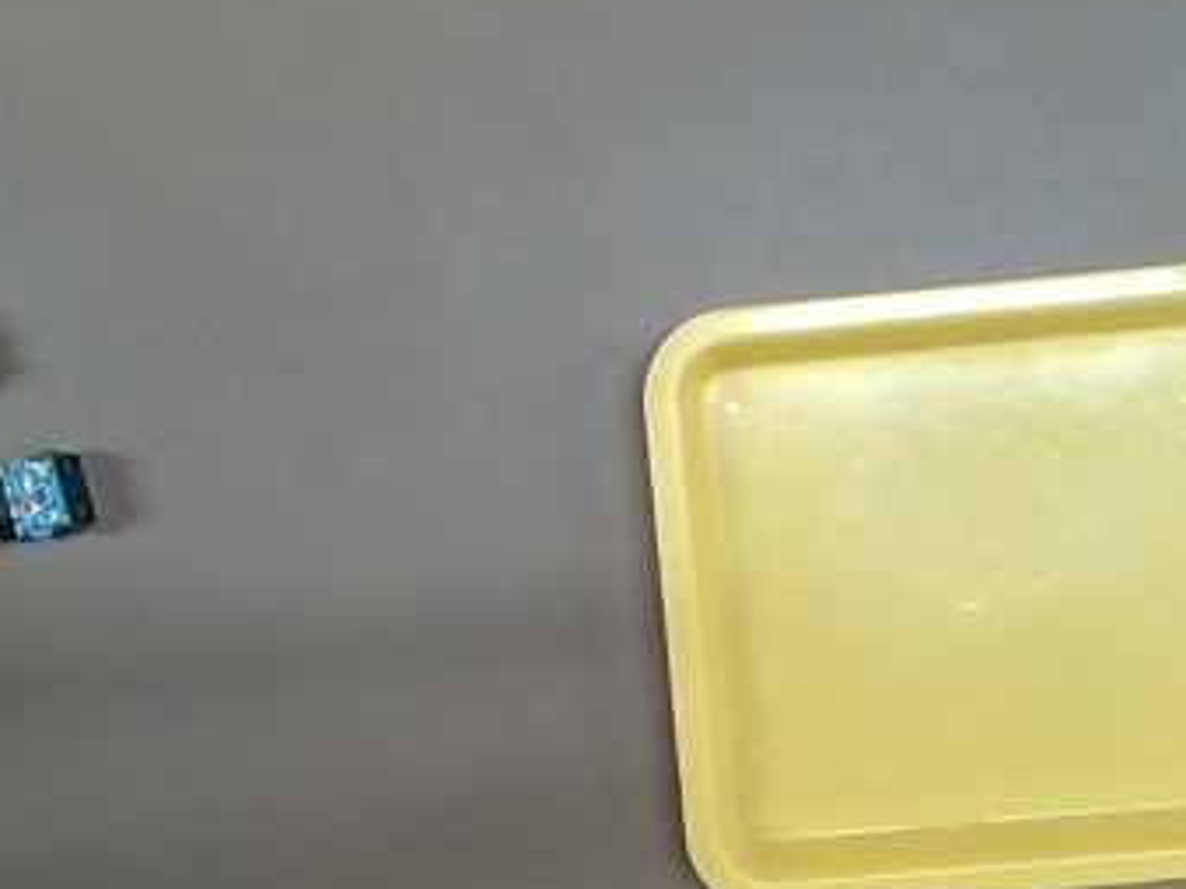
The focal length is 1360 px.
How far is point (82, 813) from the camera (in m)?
0.641
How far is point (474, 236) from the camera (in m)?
0.592
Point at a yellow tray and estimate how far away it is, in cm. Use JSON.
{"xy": [1054, 582], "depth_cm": 60.6}
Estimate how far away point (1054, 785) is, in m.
0.620
